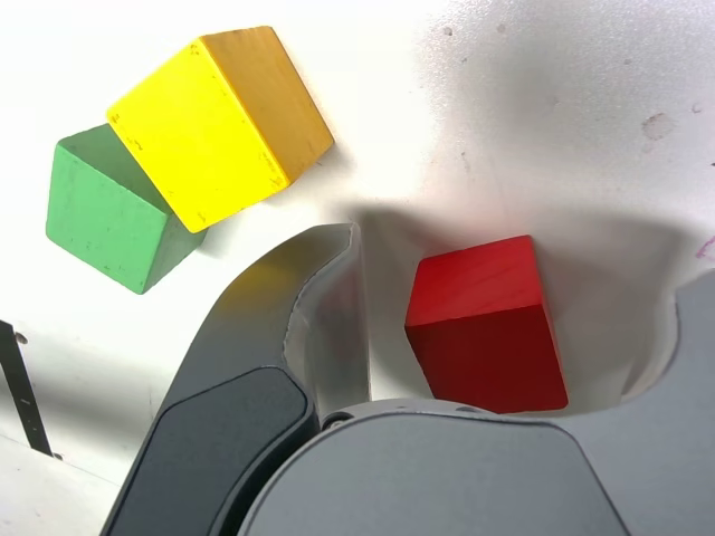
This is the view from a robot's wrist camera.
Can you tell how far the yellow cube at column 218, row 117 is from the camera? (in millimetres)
approximately 112 mm

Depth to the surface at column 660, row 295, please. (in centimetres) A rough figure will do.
approximately 15 cm

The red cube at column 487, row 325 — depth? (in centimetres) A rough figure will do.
approximately 12 cm

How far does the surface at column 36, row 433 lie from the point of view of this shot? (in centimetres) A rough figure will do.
approximately 33 cm

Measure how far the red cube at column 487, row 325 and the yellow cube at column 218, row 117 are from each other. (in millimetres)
approximately 92 mm

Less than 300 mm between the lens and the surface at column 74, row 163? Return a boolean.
true

